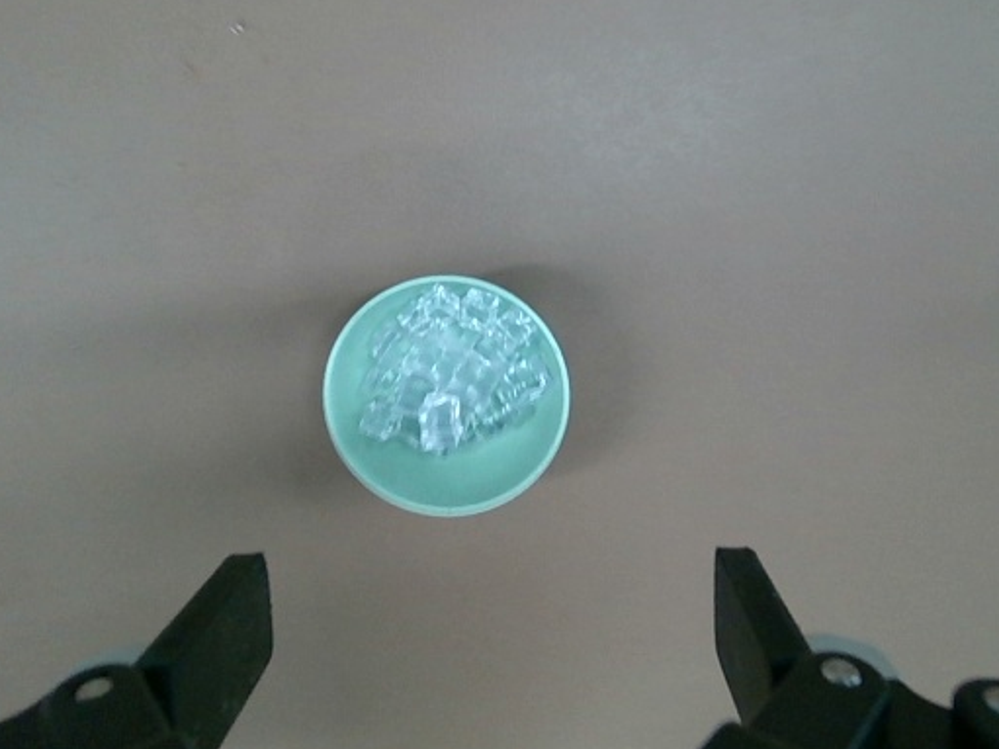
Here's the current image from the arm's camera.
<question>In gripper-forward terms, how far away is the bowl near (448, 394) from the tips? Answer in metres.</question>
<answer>About 0.272 m</answer>
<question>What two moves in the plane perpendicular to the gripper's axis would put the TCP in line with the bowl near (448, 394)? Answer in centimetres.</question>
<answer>Left by 4.0 cm, down by 3.3 cm</answer>
